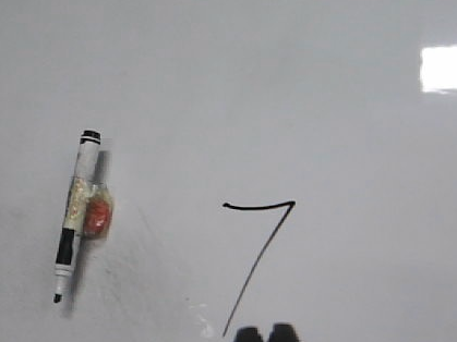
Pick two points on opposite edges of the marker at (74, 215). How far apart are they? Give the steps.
Physical size: about 13.7 cm
Opposite edges: (56, 302), (93, 131)
Apparent size = sqrt((93 - 56)^2 + (302 - 131)^2) = 175 px
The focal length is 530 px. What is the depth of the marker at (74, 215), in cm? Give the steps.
Distance = focal length * physical size / apparent size = 530 * 13.7 / 175 = 41.5 cm
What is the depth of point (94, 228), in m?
0.425
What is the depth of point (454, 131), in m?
0.335
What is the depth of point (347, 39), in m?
0.378
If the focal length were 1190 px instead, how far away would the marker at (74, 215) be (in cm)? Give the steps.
Distance = focal length * physical size / apparent size = 1190 * 13.7 / 175 = 93.2 cm
